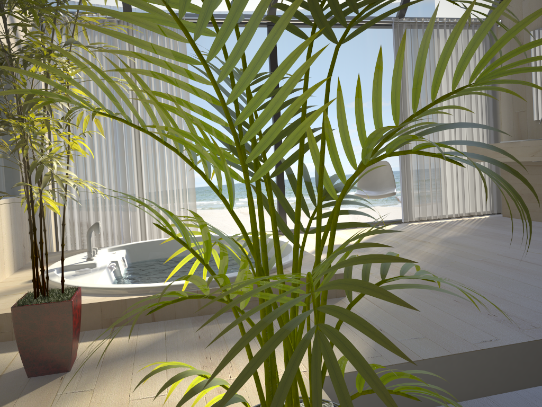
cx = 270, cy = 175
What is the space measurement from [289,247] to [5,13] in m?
2.13

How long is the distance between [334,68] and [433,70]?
34.2 feet

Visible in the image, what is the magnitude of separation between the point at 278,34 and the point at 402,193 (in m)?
4.37

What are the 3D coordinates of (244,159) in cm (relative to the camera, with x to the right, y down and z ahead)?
(-4, -3, 75)

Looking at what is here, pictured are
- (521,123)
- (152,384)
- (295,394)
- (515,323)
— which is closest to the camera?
(295,394)

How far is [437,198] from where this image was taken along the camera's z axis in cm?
490

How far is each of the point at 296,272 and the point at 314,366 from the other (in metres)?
0.39

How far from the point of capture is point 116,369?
1706 mm

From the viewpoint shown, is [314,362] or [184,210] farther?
[184,210]

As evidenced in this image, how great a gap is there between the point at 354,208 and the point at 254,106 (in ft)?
48.4

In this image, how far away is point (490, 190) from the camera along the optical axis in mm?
4997

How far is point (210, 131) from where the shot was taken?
70 centimetres

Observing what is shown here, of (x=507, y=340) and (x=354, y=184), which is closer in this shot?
(x=354, y=184)

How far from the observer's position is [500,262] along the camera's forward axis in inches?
117

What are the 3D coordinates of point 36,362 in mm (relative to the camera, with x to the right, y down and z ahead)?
(-835, 667, 1670)

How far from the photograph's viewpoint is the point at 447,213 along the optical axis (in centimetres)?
488

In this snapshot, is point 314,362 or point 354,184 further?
point 354,184

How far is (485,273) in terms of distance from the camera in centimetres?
273

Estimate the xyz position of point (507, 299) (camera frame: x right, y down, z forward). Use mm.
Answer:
(1128, 592, 2232)

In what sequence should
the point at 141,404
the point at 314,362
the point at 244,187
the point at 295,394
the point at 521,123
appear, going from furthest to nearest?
1. the point at 244,187
2. the point at 521,123
3. the point at 141,404
4. the point at 295,394
5. the point at 314,362

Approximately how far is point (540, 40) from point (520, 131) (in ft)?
15.3

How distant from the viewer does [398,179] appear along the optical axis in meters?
15.0

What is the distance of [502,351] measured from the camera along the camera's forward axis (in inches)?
67.1
